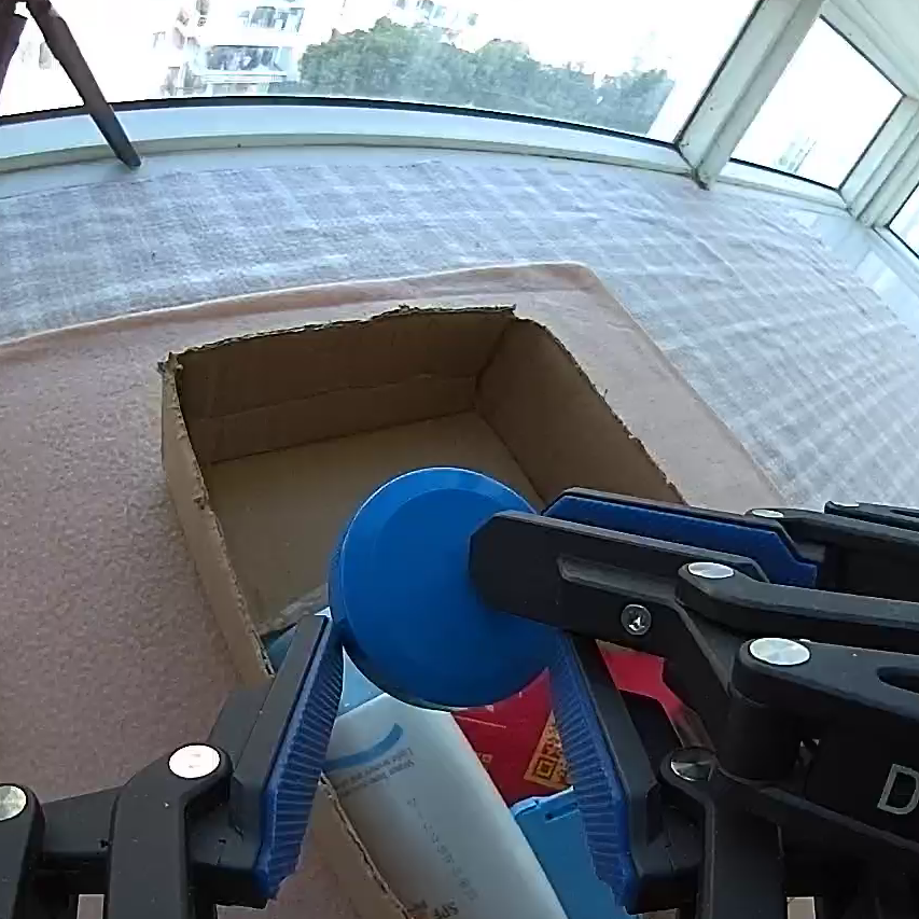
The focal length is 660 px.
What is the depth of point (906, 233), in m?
1.189
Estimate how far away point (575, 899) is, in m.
0.167
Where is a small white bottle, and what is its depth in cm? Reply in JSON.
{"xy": [408, 778], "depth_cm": 16.0}
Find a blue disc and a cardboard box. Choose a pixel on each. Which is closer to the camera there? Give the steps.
Blue disc: at (420, 631), depth ≈ 11.1 cm
Cardboard box: at (282, 432), depth ≈ 27.3 cm
Comparison: 11.1 < 27.3
Answer: blue disc
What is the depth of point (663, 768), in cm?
7.3
